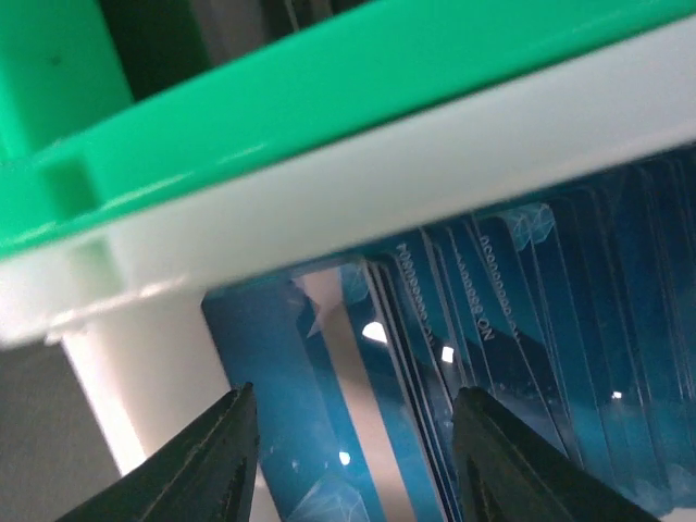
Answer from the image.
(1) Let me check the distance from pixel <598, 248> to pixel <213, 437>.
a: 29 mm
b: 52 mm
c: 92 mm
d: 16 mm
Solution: c
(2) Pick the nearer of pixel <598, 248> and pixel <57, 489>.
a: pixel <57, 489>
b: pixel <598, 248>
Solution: b
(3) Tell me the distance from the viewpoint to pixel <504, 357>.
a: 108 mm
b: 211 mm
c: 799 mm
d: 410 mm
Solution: a
